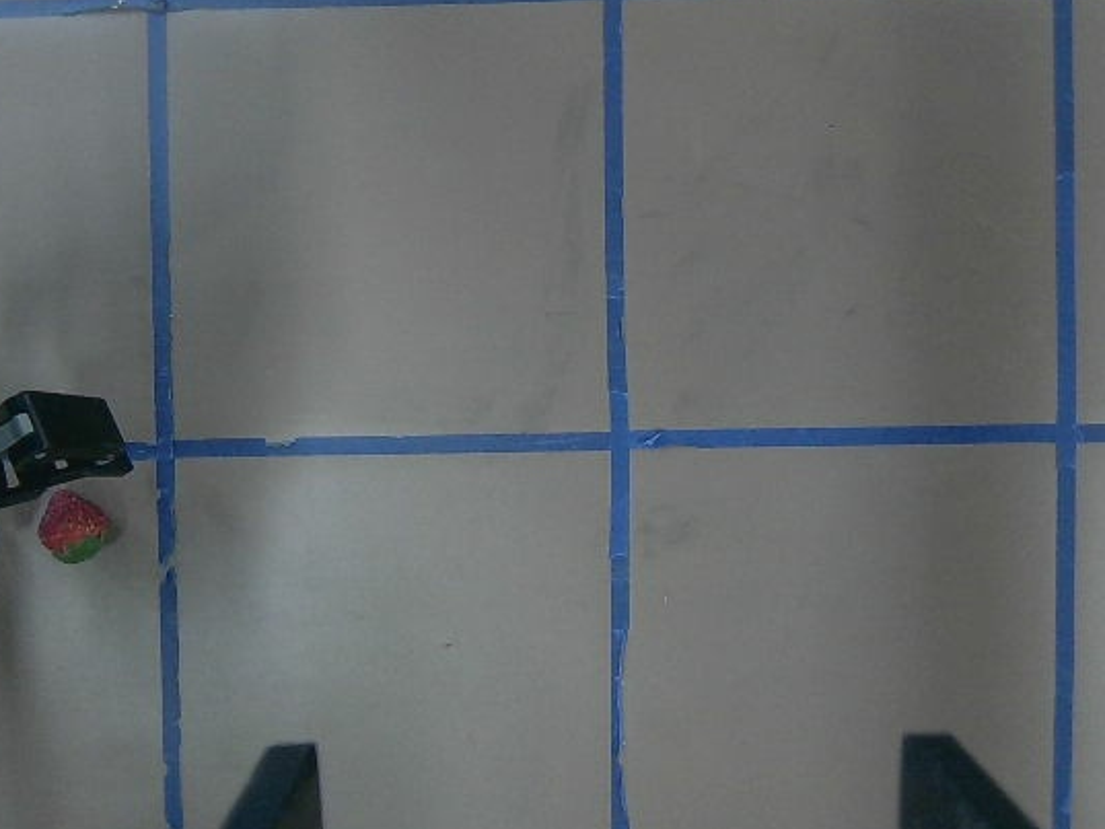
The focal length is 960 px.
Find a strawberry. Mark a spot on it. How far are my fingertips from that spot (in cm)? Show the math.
Where the fingertips would meet: at (604, 762), depth ≈ 16.0 cm
Strawberry: at (73, 527), depth ≈ 48.6 cm
Forward = object depth - fingertip depth = 48.6 - 16.0 = 32.6 cm
Right of the fingertips ≈ -24.5 cm
Down from the fingertips ≈ -0.2 cm
Distance = sqrt(forward^2 + right^2 + down^2) = sqrt(32.6^2 + (-24.5)^2 + (-0.2)^2) = 40.8 cm
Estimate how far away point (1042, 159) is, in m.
0.50
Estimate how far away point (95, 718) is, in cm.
51.6
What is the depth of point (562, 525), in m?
0.51
